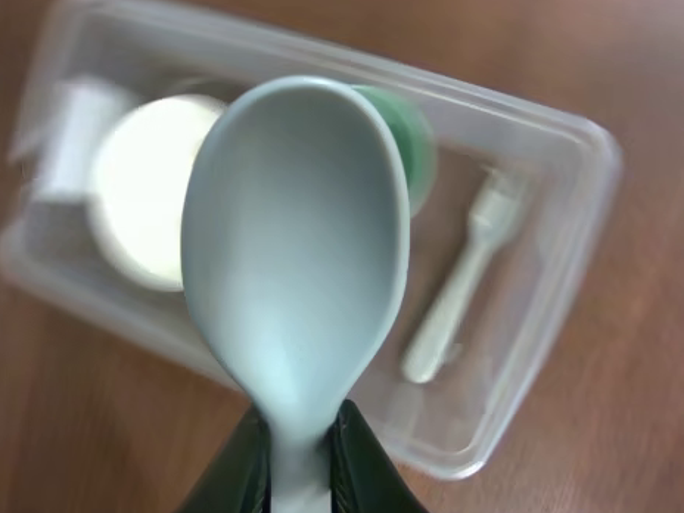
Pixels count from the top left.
Checking point (x=114, y=407) against point (x=143, y=326), the one with less depth is point (x=143, y=326).
Measured from the camera, point (x=456, y=282) is 33 centimetres away.
distance from point (x=114, y=407) to point (x=456, y=282) is roughly 31 centimetres
The estimated depth of point (x=444, y=155) from the camera is 33 centimetres.
The distance between the lens and point (x=562, y=89) is 31 centimetres.
